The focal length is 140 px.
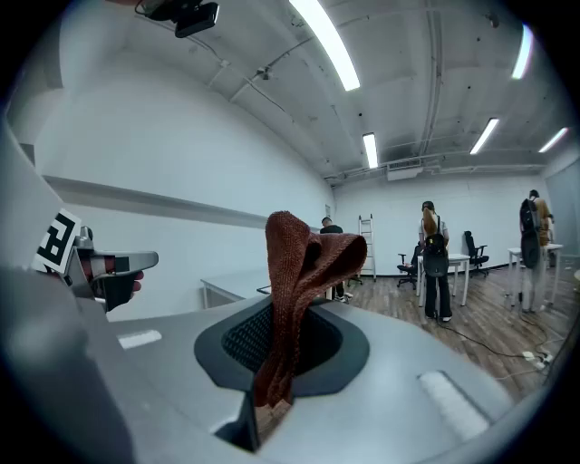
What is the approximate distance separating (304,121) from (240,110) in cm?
114.7

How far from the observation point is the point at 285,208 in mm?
2222

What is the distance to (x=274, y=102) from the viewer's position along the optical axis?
146.2 cm

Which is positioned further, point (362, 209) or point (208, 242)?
point (362, 209)

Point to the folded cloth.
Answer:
(294, 291)

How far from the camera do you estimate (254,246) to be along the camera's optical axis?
1814 millimetres

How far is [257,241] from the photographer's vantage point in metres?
1.879

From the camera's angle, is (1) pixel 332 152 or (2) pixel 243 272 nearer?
(2) pixel 243 272

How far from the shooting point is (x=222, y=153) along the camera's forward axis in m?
1.372

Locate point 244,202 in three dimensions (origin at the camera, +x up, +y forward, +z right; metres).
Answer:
(0.321, 1.575, -0.534)

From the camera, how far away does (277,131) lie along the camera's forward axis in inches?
86.48

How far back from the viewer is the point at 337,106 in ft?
5.824

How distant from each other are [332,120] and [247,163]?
180.8 centimetres

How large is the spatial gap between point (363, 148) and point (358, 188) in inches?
56.70

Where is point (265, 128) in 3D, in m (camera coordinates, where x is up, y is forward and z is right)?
(1.710, 1.987, -0.403)

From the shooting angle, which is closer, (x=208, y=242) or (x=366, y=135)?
(x=208, y=242)

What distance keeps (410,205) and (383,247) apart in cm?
143.6

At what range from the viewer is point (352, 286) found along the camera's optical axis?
114.21 inches
